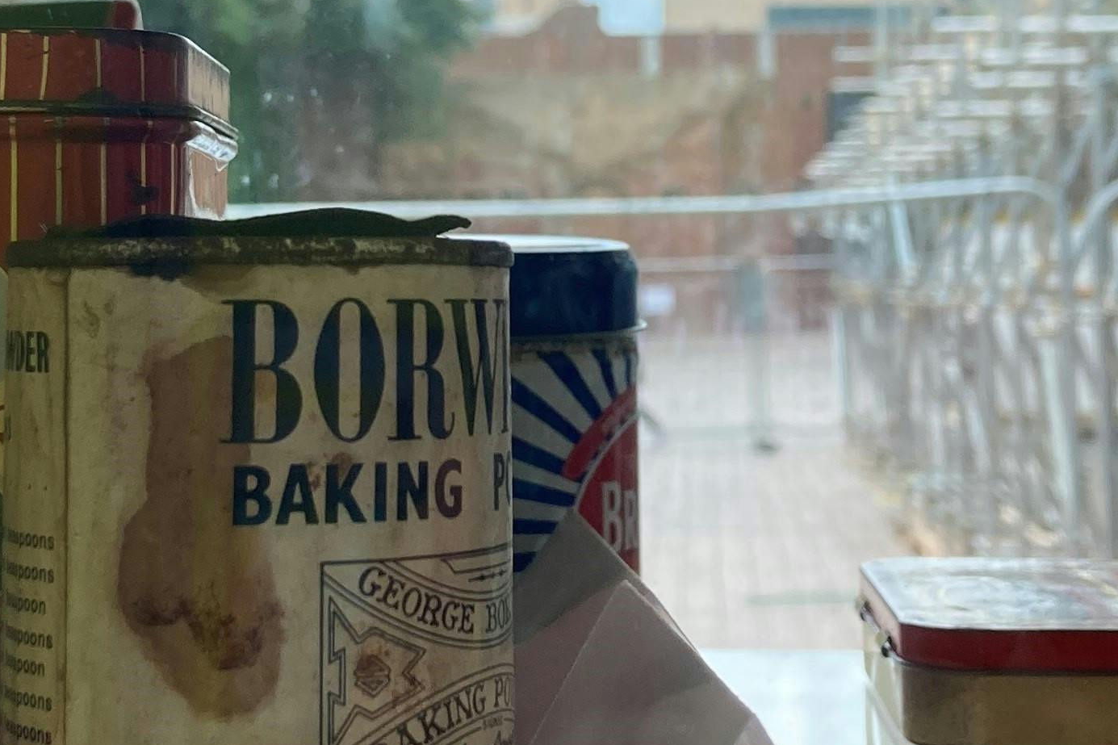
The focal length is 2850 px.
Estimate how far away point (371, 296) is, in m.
0.284
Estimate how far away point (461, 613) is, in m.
0.293
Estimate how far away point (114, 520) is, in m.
0.284
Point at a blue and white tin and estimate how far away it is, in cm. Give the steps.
Position in the image: (575, 395)
Edges: (520, 574), (575, 241)
Size in the image = sqrt((575 - 520)^2 + (574 - 241)^2) = 338 px
Real size ≈ 4.7 cm
Distance = focal length * real size / size in the image = 2850 * 4.7 / 338 = 39.6 cm
